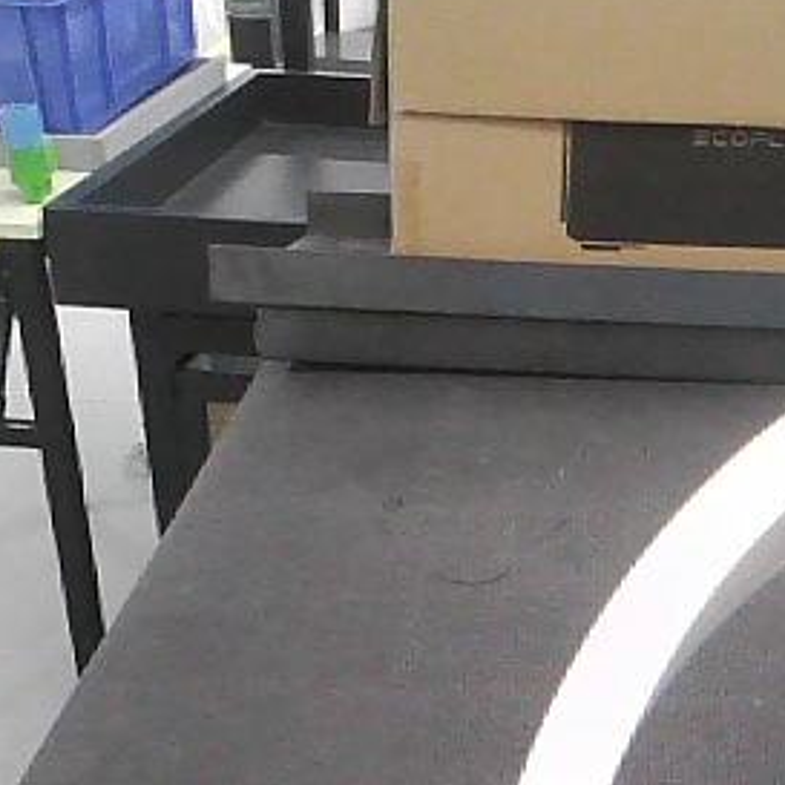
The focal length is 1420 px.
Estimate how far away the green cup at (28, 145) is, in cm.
147.7
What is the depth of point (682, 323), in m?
0.993
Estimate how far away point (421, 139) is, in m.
0.974
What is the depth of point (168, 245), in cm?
150.7
